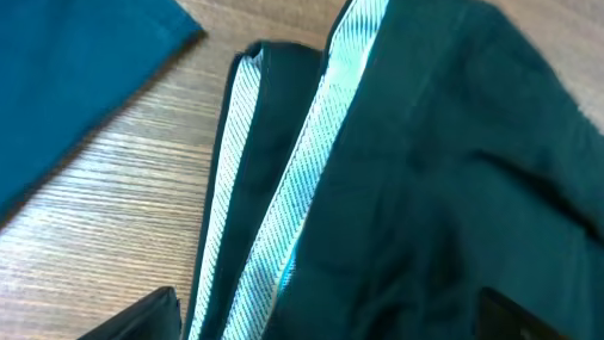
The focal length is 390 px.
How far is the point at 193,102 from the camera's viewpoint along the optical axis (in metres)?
0.18

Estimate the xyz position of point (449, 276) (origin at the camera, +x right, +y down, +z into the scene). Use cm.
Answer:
(8.1, 5.8, 20.7)

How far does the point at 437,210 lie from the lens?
20.6 cm

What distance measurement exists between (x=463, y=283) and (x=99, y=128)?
0.20 meters

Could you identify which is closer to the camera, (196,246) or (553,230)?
(196,246)

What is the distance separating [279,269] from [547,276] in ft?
0.59

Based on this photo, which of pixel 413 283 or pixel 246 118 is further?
pixel 413 283

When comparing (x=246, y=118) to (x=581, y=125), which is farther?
(x=581, y=125)

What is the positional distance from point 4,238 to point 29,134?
0.147 feet

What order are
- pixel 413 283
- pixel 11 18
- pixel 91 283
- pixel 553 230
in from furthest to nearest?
1. pixel 553 230
2. pixel 413 283
3. pixel 91 283
4. pixel 11 18

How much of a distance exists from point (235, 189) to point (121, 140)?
5.5cm

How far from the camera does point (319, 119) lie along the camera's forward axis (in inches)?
6.54

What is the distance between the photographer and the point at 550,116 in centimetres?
22.8

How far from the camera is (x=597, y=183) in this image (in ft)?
0.79

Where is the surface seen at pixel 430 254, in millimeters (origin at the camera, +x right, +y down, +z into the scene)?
(69, 45, 203)

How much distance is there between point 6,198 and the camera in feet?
0.52

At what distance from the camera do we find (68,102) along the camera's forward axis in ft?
0.53

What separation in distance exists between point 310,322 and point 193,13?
0.499 ft

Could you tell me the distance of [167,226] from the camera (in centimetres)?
18.2

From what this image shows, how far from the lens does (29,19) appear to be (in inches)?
6.14

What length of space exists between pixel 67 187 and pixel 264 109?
0.09 metres

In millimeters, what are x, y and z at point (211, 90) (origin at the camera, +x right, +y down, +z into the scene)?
(-42, -38, 187)

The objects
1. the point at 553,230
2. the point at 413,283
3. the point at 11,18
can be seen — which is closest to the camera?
the point at 11,18
